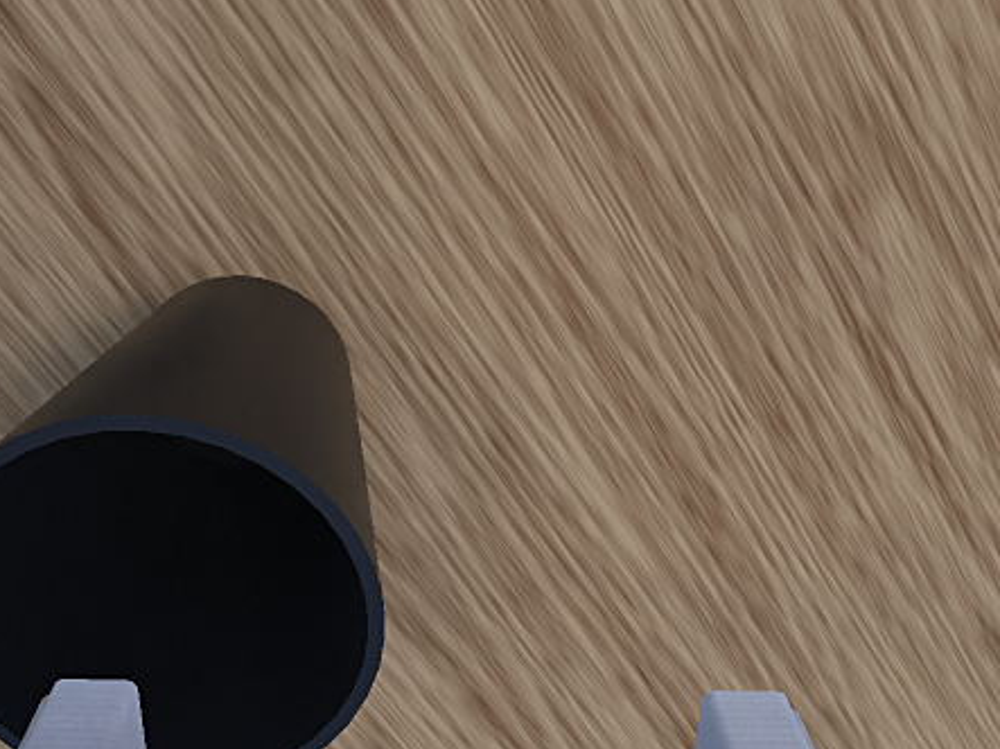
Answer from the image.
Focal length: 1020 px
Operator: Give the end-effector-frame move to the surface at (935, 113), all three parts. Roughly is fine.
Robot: right: 5 inches, up: 2 inches and forward: 6 inches
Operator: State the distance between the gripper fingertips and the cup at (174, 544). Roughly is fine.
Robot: about 6 inches
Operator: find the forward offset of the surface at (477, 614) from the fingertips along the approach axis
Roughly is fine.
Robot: about 6 inches
